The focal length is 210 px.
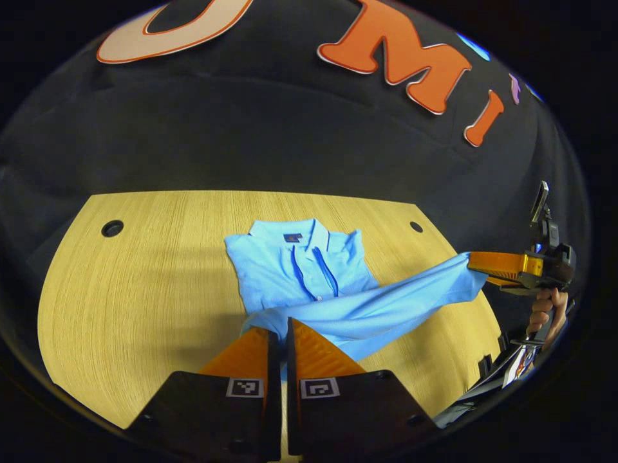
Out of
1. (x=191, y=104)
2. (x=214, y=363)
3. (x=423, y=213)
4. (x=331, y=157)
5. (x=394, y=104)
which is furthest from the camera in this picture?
(x=423, y=213)

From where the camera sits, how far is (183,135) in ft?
0.986

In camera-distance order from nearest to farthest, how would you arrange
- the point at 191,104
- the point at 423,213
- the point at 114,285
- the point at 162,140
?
the point at 114,285, the point at 191,104, the point at 162,140, the point at 423,213

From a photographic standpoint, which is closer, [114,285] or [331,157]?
[114,285]

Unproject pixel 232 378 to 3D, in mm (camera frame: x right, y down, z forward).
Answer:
(-31, 75, 64)

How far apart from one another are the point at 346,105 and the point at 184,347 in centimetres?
54.4

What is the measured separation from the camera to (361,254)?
437 millimetres

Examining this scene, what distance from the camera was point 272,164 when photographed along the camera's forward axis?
1.476ft

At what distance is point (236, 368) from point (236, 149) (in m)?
0.422

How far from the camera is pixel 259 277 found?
1.056ft

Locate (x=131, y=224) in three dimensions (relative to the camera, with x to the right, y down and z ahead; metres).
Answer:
(-0.388, -0.022, 0.327)

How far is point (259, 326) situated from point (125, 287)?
0.938ft

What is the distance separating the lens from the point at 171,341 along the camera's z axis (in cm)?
20.0

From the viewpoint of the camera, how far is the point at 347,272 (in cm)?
38.7

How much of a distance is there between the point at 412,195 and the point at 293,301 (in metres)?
0.655

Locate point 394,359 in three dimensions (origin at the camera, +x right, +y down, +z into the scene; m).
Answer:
(0.156, 0.242, 0.265)

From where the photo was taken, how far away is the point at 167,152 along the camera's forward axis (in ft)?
1.054

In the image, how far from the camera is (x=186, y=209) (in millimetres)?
414

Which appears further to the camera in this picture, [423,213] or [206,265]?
[423,213]

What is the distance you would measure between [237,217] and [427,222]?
699mm

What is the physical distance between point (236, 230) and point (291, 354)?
0.353m

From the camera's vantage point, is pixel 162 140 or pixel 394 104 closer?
pixel 162 140

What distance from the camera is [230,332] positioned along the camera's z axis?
24.6 cm
